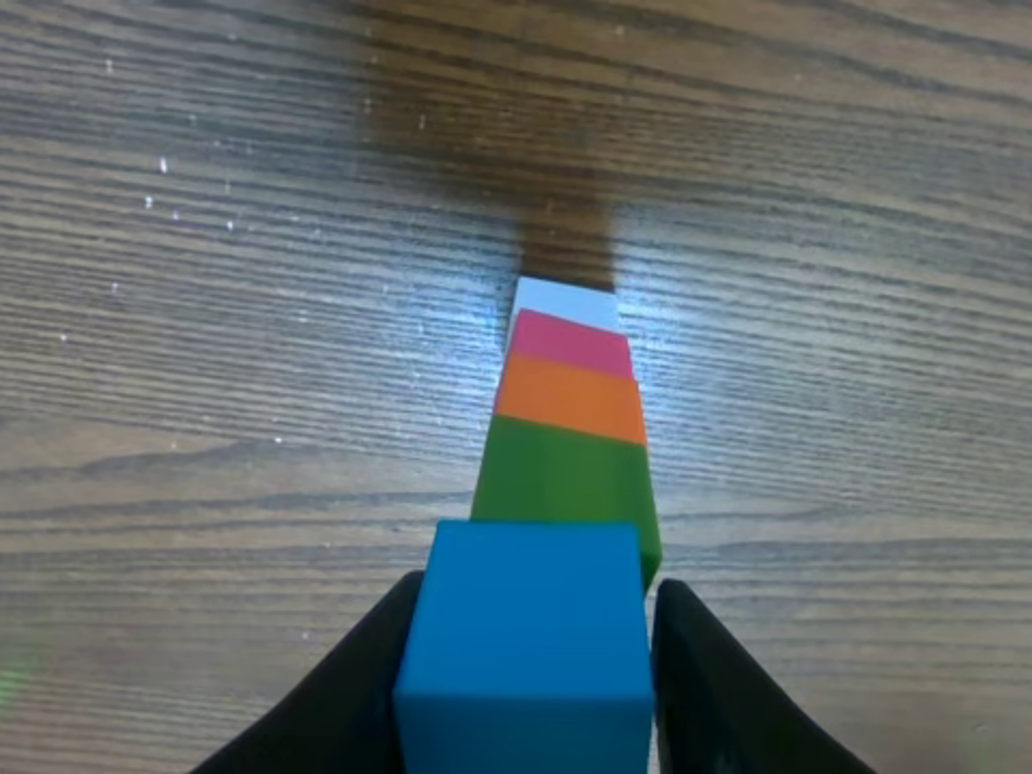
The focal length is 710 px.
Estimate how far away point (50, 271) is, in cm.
18.5
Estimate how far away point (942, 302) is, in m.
0.182
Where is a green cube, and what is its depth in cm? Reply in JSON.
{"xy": [557, 474], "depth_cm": 10.8}
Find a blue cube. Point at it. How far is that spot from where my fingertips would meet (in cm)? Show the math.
Where the fingertips would meet: pixel (541, 610), depth ≈ 9.9 cm
Blue cube: pixel (525, 674), depth ≈ 7.1 cm
Ahead = object depth − fingertip depth = 7.1 − 9.9 = -2.8 cm
Right of the fingertips ≈ -0.2 cm
Down from the fingertips ≈ -0.2 cm
Straight-line distance = √(ahead² + right² + down²) = √((-2.8)² + (-0.2)² + (-0.2)²) = 2.8 cm
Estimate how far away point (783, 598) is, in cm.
23.3
